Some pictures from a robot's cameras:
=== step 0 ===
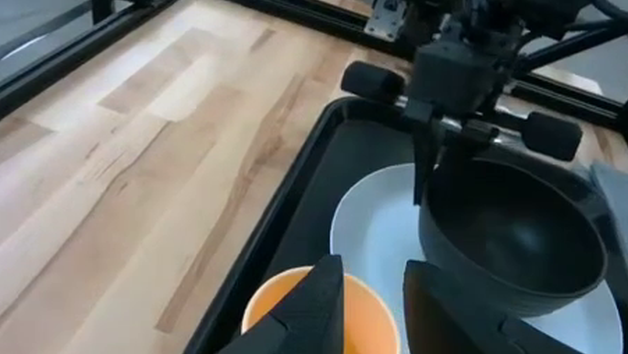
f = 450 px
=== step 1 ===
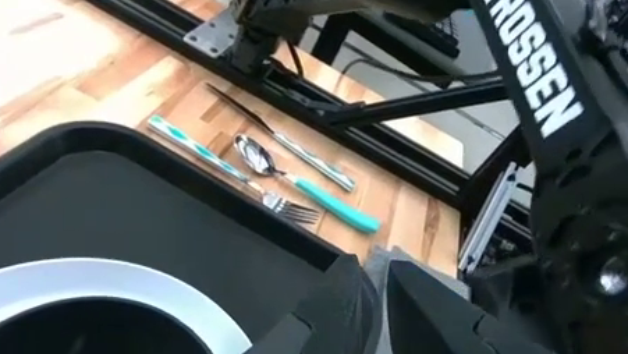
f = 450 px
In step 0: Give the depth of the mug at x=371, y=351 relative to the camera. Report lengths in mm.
~254 mm

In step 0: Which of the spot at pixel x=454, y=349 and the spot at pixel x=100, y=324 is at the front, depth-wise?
the spot at pixel x=454, y=349

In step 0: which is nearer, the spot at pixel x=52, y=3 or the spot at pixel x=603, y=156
the spot at pixel x=603, y=156

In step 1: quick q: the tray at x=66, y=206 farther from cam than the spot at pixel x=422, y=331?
yes

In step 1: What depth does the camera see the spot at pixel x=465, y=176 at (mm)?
~668 mm

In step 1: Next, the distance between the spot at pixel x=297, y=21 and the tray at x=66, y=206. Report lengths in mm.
~308 mm

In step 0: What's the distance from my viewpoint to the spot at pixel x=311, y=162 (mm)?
~470 mm

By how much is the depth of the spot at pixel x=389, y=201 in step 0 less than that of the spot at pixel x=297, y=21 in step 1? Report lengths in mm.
80 mm

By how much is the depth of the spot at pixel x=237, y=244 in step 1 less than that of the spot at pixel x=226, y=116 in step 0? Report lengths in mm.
74 mm

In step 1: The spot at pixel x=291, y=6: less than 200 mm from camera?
no

